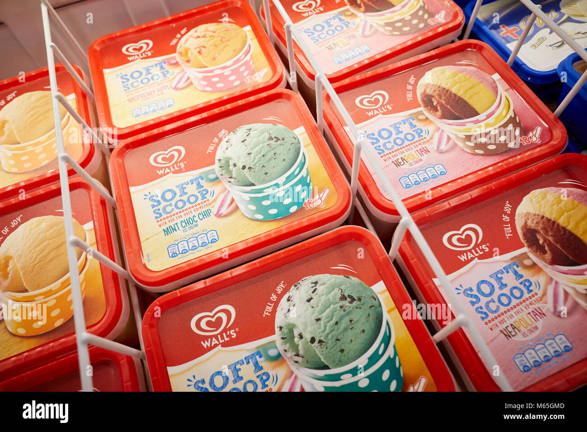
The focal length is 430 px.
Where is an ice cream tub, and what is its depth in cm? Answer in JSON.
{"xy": [295, 326], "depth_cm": 33.5}
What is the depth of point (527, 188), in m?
0.391
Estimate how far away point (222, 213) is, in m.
0.395
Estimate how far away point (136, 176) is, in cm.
42.8
